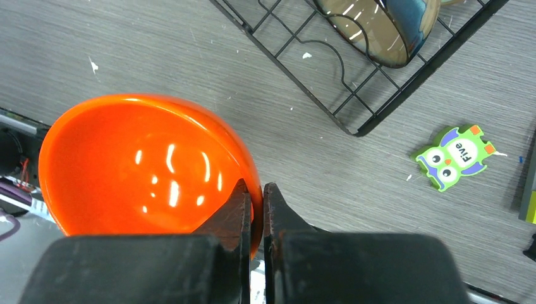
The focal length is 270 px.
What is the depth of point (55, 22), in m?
0.362
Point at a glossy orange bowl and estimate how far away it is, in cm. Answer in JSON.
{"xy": [146, 161], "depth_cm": 16.2}
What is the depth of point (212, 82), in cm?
33.9
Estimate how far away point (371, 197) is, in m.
0.327
